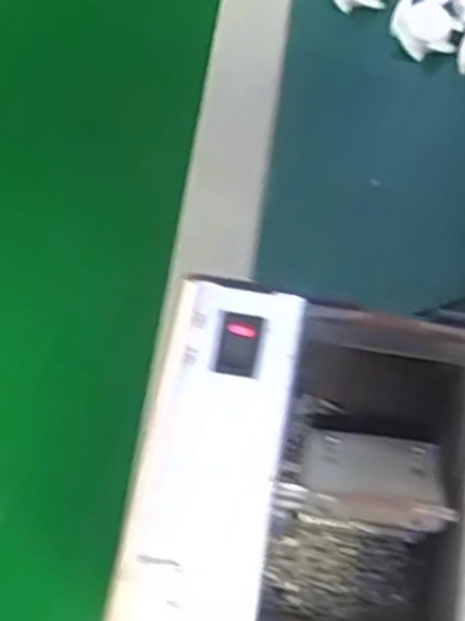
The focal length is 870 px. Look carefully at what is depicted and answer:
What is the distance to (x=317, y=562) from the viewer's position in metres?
0.345

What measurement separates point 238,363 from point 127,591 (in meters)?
0.074

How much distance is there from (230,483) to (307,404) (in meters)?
0.088

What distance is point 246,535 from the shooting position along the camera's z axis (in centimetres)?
26.6

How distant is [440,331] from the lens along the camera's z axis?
11.44 inches

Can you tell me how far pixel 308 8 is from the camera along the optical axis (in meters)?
0.506

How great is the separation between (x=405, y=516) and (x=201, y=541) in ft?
0.212

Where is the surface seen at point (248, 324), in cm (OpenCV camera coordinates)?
(0.6, 0.4, 28.8)

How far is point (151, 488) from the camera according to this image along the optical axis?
27.1 centimetres

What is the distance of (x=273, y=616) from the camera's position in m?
0.344

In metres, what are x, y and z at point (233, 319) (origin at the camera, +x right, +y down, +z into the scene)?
(0.001, 0.003, 0.289)

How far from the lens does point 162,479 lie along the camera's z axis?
0.272 meters

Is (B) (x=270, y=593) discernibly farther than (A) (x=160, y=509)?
Yes

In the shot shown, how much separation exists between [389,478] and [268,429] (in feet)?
0.149

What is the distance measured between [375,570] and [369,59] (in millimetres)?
299

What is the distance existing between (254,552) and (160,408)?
0.053 meters

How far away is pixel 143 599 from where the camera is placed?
260 mm

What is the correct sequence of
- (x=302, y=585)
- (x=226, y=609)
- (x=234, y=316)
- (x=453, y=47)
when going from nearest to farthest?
(x=226, y=609) < (x=234, y=316) < (x=302, y=585) < (x=453, y=47)

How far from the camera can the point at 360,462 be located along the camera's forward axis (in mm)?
295

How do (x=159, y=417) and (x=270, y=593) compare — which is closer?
(x=159, y=417)

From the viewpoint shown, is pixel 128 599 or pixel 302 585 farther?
pixel 302 585

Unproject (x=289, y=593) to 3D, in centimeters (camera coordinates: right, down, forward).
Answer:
(2.3, 10.8, 34.5)

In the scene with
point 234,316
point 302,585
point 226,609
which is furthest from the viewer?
point 302,585
